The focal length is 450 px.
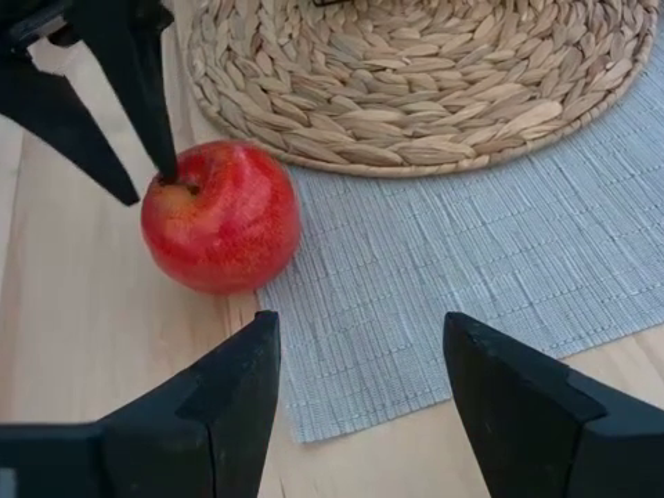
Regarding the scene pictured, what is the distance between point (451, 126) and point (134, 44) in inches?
7.68

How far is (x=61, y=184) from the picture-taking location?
32.5cm

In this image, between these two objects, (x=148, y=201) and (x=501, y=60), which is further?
(x=501, y=60)

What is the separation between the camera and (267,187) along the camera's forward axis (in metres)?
0.215

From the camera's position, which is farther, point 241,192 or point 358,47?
point 358,47

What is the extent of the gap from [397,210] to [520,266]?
78mm

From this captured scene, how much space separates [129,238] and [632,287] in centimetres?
29.7

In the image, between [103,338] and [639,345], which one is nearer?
[639,345]

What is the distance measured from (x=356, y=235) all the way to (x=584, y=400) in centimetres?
21.2

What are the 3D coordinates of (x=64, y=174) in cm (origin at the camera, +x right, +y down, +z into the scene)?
(-19.9, -5.5, 33.0)

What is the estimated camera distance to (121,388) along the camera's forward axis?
0.239 metres

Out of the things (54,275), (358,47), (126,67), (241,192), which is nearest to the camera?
(126,67)

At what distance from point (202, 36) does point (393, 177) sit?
0.731 ft

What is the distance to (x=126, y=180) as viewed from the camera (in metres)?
0.202

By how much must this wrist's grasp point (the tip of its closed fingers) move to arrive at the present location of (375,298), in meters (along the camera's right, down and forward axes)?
(0.015, 0.008, 0.140)

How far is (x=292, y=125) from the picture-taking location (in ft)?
1.021

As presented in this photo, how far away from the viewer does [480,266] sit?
0.829 ft

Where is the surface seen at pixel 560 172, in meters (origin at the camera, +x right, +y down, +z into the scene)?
(0.142, -0.048, 0.281)

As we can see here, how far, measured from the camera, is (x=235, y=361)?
0.077 meters

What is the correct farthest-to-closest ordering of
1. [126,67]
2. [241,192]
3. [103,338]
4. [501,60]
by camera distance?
[501,60], [103,338], [241,192], [126,67]

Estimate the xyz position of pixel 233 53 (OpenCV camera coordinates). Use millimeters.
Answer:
(-81, -161, 368)

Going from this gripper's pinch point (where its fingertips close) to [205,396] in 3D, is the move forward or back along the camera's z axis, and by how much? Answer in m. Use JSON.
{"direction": "back", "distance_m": 0.045}

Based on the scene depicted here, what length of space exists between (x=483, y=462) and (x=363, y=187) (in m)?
0.219

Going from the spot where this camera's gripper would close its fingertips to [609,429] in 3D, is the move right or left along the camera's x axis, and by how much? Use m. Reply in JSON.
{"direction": "right", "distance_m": 0.026}

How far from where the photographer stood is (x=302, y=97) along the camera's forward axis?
327 millimetres

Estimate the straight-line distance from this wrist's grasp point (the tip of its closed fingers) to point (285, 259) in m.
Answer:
0.124

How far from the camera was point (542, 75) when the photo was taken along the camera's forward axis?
311mm
